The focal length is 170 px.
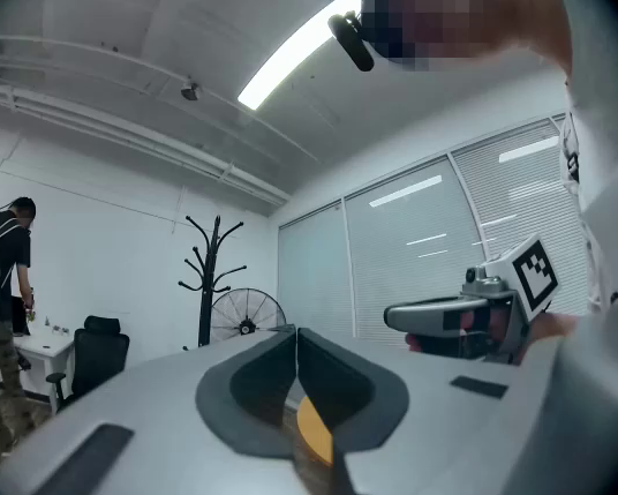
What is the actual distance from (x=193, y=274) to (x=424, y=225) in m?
2.347

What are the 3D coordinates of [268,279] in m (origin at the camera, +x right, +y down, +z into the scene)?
(-0.545, 0.433, 2.248)

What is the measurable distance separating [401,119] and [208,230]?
2.625m

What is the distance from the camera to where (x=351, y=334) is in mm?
1469

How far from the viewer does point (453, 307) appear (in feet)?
0.460

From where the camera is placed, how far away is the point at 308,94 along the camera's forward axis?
5.236 feet

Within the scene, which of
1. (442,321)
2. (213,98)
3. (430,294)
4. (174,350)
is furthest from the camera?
(213,98)

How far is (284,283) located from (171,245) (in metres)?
1.423

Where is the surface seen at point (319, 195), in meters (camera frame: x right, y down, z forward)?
(0.139, -0.643, 2.096)

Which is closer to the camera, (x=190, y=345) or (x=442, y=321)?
(x=442, y=321)

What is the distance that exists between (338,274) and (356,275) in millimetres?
198

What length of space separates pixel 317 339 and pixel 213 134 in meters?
2.782

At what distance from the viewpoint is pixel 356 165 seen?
5.964ft

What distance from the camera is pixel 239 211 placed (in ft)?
7.868

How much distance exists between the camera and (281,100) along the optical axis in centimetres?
172.9

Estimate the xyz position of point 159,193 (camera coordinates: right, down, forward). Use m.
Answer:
(-1.728, -0.640, 1.569)

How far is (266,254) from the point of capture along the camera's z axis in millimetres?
2383

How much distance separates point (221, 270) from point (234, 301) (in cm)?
66.7

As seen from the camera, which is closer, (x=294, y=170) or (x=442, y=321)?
(x=442, y=321)

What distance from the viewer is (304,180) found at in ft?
7.688

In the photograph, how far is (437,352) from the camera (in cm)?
15.1

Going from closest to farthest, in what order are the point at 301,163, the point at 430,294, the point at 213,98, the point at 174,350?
the point at 430,294
the point at 174,350
the point at 213,98
the point at 301,163
